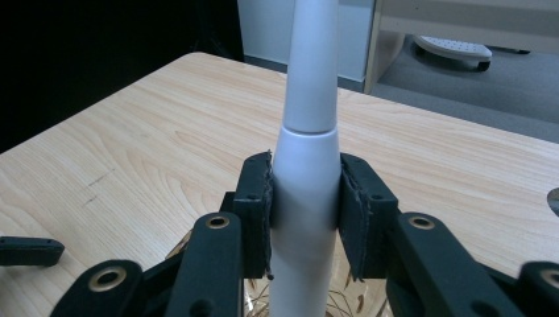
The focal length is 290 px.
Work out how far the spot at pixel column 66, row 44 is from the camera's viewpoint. 1.14 meters
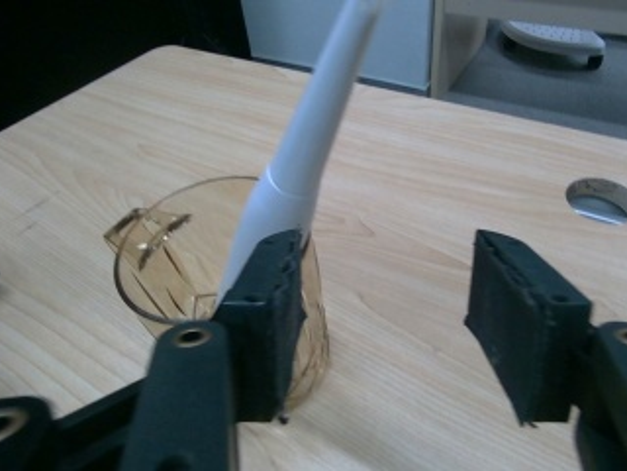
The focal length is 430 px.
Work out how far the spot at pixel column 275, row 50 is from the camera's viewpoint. 1.70 meters
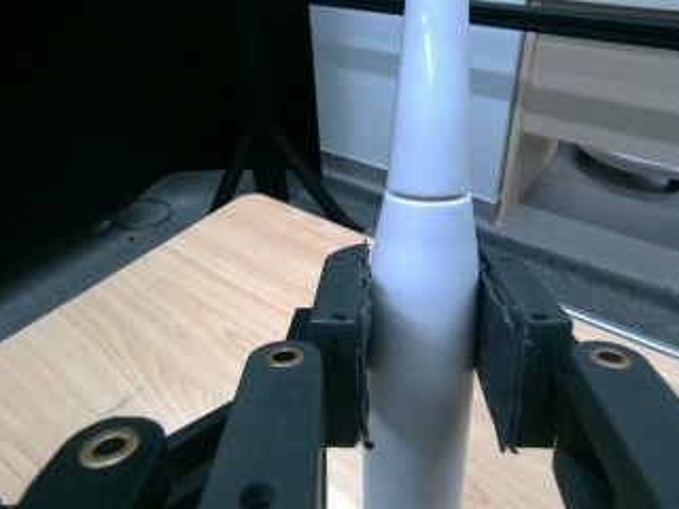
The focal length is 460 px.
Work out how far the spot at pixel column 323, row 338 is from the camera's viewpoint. 0.08 meters
